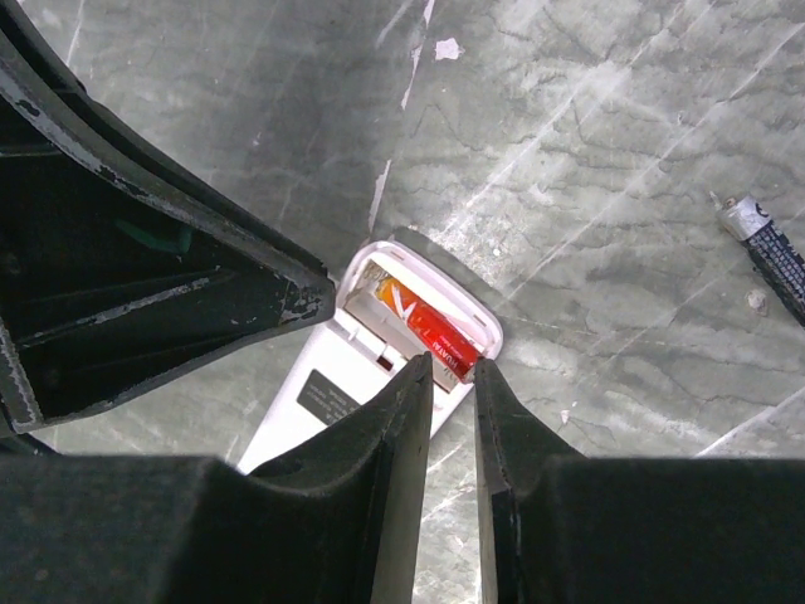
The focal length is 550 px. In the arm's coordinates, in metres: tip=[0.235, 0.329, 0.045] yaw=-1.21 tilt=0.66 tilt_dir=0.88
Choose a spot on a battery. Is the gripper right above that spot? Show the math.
Battery: pixel (790, 277)
Spot straight below the gripper: (479, 340)
Gap right in the picture ≈ 0.081 m
Gap up in the picture ≈ 0.026 m
Picture right, in the arm's axes = (cos(yaw), sin(yaw)) = (cos(-1.21), sin(-1.21)) = (0.353, -0.936)
Picture up, in the arm's axes = (-sin(yaw), cos(yaw)) = (0.936, 0.353)
Move = gap right · picture right + gap up · picture up = 0.081 · (0.353, -0.936) + 0.026 · (0.936, 0.353) = (0.053, -0.067) m
New position = tip + move = (0.235, 0.329) + (0.053, -0.067) = (0.288, 0.262) m
Length of the move = √(0.053² + (-0.067)²) = 0.085 m
Lined up (within 0.02 m)? 0.085 ≥ 0.02, so no
